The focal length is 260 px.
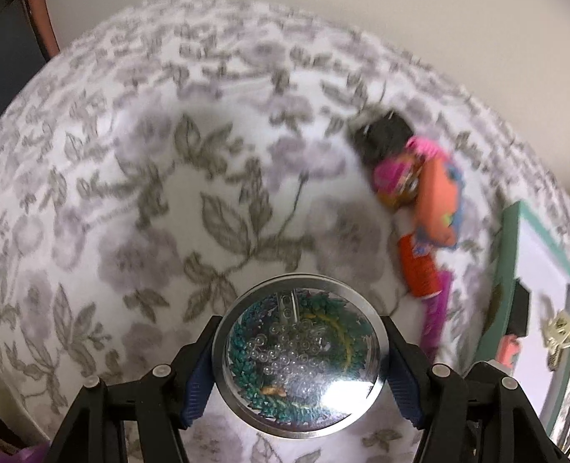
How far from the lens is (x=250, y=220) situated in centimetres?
19.2

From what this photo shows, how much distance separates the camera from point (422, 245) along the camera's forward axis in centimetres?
17.8

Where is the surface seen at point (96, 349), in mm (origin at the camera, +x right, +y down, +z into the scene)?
(-150, 87, 144)

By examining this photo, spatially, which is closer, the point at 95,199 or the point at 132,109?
the point at 95,199

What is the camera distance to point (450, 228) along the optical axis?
0.162 metres

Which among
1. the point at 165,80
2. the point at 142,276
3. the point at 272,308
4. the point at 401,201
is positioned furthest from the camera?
the point at 165,80

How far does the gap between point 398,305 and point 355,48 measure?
350 mm

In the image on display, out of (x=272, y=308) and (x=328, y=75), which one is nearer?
(x=272, y=308)

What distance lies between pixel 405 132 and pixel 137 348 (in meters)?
0.293

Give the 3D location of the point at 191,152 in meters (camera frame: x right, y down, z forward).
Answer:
(-0.082, -0.070, 0.208)

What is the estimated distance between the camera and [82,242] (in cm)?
17.1

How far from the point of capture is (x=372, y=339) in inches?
3.51

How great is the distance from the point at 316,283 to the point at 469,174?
26.2 centimetres

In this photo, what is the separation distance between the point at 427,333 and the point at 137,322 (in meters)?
0.221

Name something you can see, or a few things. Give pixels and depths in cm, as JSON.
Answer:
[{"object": "floral bedspread", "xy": [132, 201], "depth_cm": 18.8}, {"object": "round metal tin", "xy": [299, 353], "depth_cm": 9.0}, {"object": "orange cylinder", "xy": [418, 270], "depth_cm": 17.5}, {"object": "teal-rimmed white tray", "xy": [512, 234], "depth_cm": 19.5}, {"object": "pink stick", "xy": [435, 313], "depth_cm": 16.8}]

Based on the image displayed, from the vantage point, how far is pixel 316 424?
0.080 m

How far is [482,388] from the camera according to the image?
0.057 m

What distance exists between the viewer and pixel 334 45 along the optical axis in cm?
29.5
